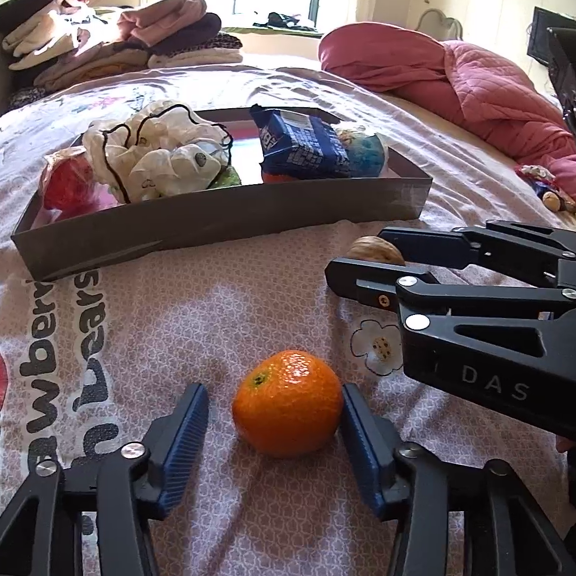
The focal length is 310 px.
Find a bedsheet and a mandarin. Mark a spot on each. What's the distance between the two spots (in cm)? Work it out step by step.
Bedsheet: pixel (140, 317), depth ~ 13.8 cm
Mandarin: pixel (288, 410), depth ~ 9.6 cm
Offset in the image plane ~ 7.4 cm
Depth offset = 13.8 - 9.6 = 4.2 cm
Distance = sqrt(offset in the image plane**2 + depth offset**2) = sqrt(7.4**2 + 4.2**2) = 8.5 cm
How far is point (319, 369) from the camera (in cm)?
10.6
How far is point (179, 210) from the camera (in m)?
0.16
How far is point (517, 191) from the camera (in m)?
0.30
